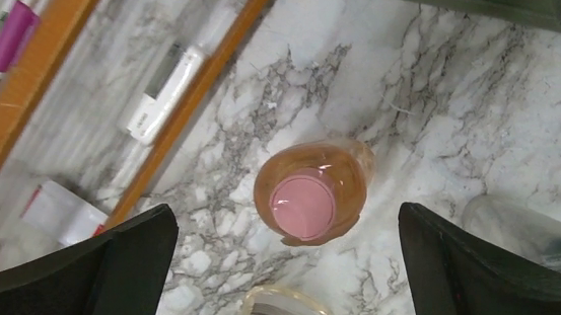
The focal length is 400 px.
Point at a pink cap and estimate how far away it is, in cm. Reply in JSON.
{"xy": [303, 202], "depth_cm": 17.8}
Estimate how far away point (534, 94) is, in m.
0.360
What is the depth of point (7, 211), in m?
0.411
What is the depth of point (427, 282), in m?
0.119
